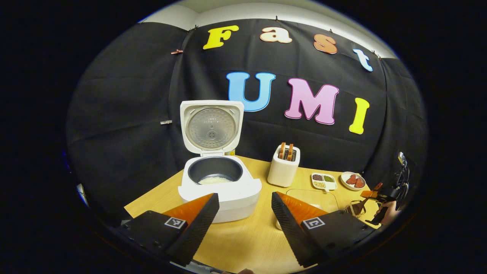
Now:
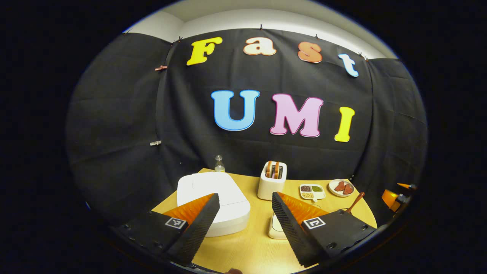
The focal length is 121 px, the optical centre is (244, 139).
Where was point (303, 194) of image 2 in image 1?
[315, 183]
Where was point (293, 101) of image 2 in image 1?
[309, 86]
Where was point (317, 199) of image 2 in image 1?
[329, 189]
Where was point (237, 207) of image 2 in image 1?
[246, 183]
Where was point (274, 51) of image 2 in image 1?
[290, 39]
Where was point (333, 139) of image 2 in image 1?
[347, 130]
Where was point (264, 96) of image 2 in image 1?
[280, 80]
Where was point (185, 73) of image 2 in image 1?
[200, 56]
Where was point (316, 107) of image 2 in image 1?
[332, 94]
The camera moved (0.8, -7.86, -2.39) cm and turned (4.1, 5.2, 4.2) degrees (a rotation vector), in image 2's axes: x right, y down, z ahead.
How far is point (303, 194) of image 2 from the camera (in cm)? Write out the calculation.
In image 1: (315, 183)
Lens distortion: too large to triangulate
Depth by eye ~ 56.3 cm
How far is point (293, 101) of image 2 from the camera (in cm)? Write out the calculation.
In image 1: (309, 86)
Lens distortion: too large to triangulate
Depth by eye ~ 69.6 cm
